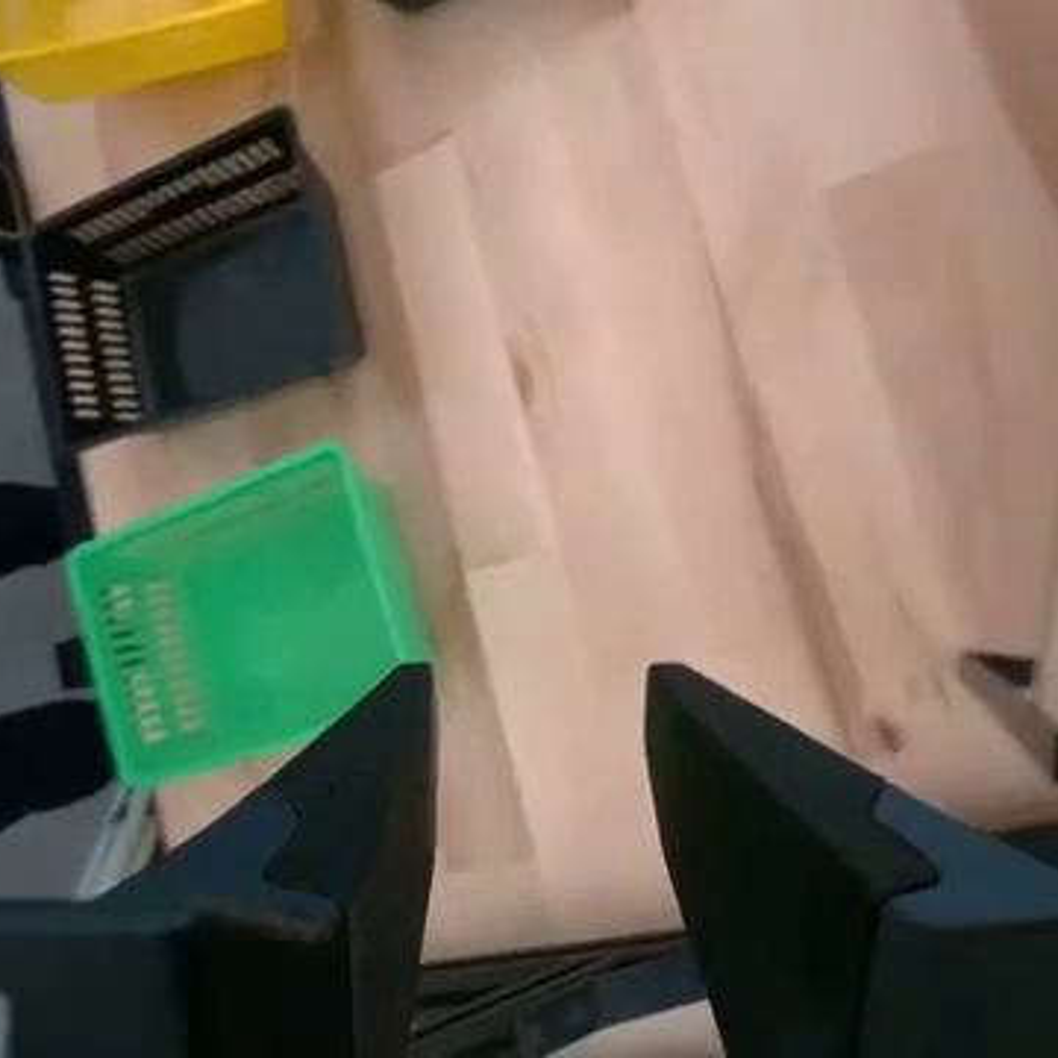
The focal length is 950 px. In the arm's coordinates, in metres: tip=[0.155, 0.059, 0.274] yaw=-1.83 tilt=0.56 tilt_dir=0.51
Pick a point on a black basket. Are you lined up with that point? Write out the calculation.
Black basket: at (192, 289)
Spot straight below the gripper: (781, 605)
Offset right in the image: about -0.280 m
Offset up in the image: about 0.153 m
Image right, in the arm's axes = (cos(yaw), sin(yaw)) = (cos(-1.83), sin(-1.83)) = (-0.256, -0.967)
Image up, in the arm's axes = (-sin(yaw), cos(yaw)) = (0.967, -0.256)
Move = offset right * image right + offset up * image up = -0.280 * (-0.256, -0.967) + 0.153 * (0.967, -0.256) = (0.220, 0.232) m
Goal = tip + move = (0.155, 0.059) + (0.220, 0.232) = (0.375, 0.291) m
Distance to move = sqrt(0.220^2 + 0.232^2) = 0.320 m
Lined up (within 0.02 m)? 0.320 >= 0.02, so no
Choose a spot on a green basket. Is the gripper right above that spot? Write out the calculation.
Green basket: at (245, 603)
Spot straight below the gripper: (781, 605)
Offset right in the image: about -0.247 m
Offset up in the image: about -0.004 m
Image right, in the arm's axes = (cos(yaw), sin(yaw)) = (cos(-1.83), sin(-1.83)) = (-0.256, -0.967)
Image up, in the arm's axes = (-sin(yaw), cos(yaw)) = (0.967, -0.256)
Move = offset right * image right + offset up * image up = -0.247 * (-0.256, -0.967) + (-0.004) * (0.967, -0.256) = (0.059, 0.240) m
Goal = tip + move = (0.155, 0.059) + (0.059, 0.240) = (0.214, 0.299) m
Distance to move = sqrt(0.059^2 + 0.240^2) = 0.247 m
Lined up (within 0.02 m)? 0.247 >= 0.02, so no
